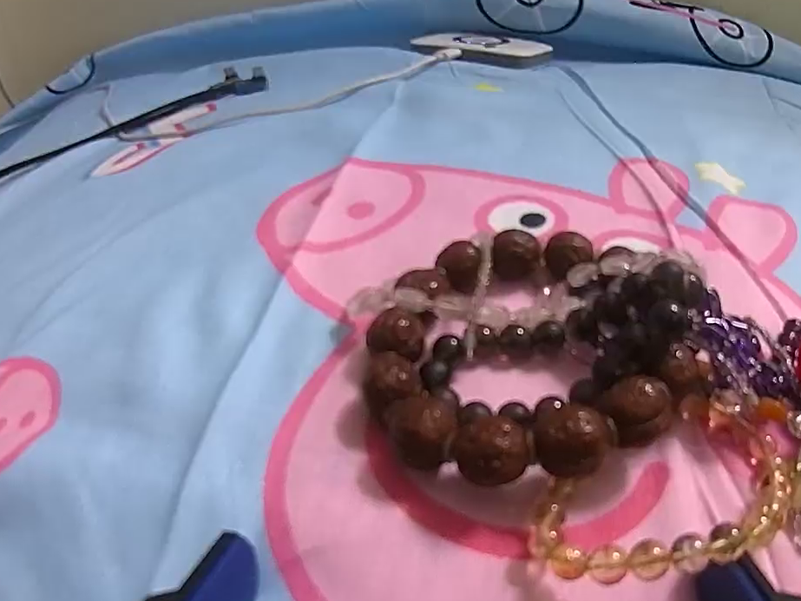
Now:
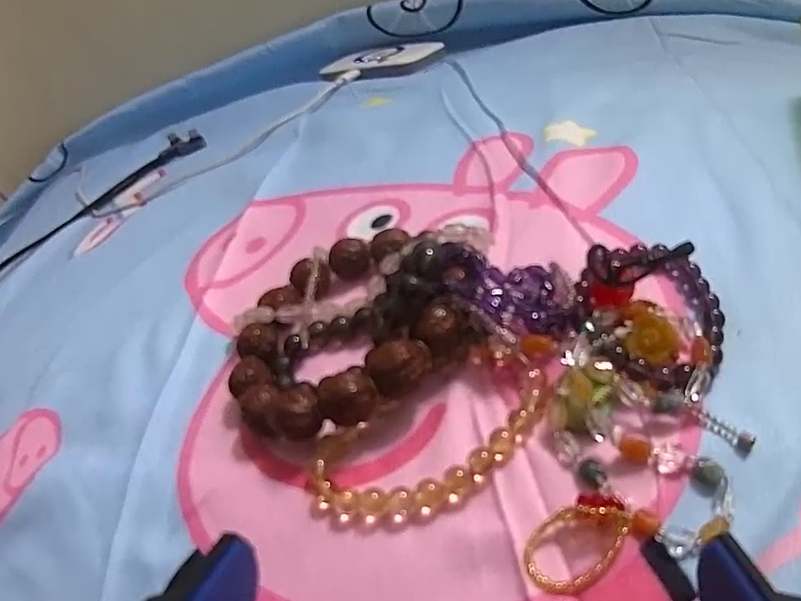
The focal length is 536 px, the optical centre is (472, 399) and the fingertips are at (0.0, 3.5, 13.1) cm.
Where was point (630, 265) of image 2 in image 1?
out of view
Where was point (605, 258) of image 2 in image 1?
out of view
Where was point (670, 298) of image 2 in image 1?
out of view
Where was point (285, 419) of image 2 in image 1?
[488, 456]
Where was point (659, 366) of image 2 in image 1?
out of view
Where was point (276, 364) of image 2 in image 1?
[428, 371]
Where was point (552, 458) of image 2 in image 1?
[787, 539]
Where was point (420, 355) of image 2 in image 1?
[666, 401]
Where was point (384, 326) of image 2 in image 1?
[610, 354]
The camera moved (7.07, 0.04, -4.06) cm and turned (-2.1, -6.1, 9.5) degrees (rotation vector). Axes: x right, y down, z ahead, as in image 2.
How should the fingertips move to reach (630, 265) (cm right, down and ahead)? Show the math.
Match in image 1: out of view, so can't triangulate
Estimated depth: about 16.8 cm
Right of the camera: about 5.2 cm
Down from the camera: about -4.4 cm
From the fingertips = (right, down, depth) - fingertips = (5.2, -4.4, 16.8) - (0.0, 3.5, 13.1) = (5.2, -7.9, 3.7) cm
Between the fingers? no
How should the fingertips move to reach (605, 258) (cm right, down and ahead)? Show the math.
Match in image 1: out of view, so can't triangulate
Estimated depth: about 16.4 cm
Right of the camera: about 4.2 cm
Down from the camera: about -4.5 cm
From the fingertips = (right, down, depth) - fingertips = (4.2, -4.5, 16.4) - (0.0, 3.5, 13.1) = (4.2, -8.0, 3.3) cm
Between the fingers? no
